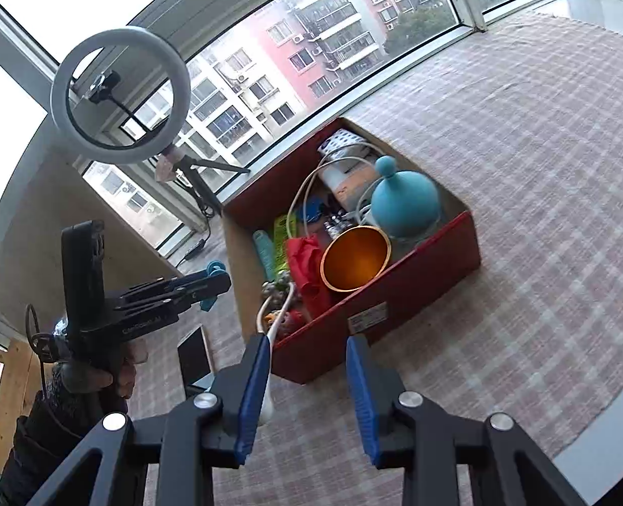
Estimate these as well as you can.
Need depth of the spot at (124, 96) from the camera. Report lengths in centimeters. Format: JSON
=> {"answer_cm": 45.0}
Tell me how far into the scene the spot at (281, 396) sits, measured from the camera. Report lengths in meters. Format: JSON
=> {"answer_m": 0.345}
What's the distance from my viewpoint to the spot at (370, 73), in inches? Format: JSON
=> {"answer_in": 25.7}
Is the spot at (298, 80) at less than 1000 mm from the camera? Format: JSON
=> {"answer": true}
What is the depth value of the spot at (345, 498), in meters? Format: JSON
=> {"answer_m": 0.233}
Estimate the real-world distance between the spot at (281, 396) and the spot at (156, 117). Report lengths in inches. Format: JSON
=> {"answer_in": 23.4}
